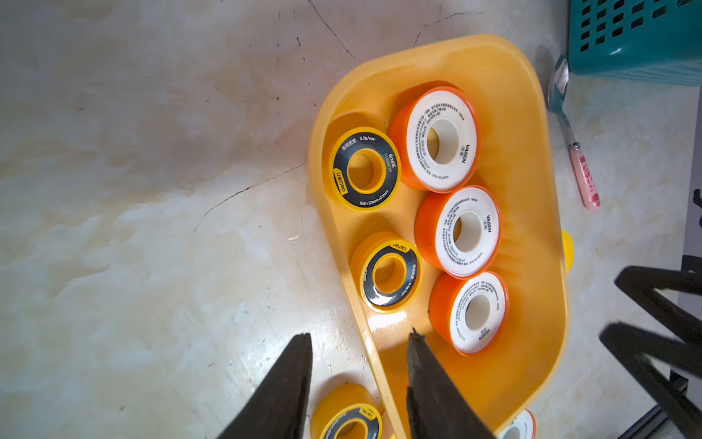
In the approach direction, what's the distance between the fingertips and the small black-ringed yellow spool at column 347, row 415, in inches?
Close to 1.4 inches.
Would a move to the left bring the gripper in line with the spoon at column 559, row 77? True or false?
false
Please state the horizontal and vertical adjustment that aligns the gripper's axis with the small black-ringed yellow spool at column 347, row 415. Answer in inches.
Move 0.2 inches to the left and 4.7 inches down.
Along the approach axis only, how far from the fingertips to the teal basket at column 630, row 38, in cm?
Estimated 18.8 centimeters.
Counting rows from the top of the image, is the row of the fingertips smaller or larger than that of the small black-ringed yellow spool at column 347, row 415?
The row number is smaller for the fingertips.
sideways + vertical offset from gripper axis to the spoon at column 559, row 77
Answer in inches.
The sideways and vertical offset from the gripper's axis to the spoon at column 559, row 77 is 8.2 inches to the right and 3.6 inches up.
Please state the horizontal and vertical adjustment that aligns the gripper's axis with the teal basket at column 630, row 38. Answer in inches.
The alignment correction needed for the teal basket at column 630, row 38 in the gripper's own frame is 9.4 inches to the right and 4.6 inches up.
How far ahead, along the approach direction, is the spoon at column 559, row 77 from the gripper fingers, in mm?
Approximately 216 millimeters.
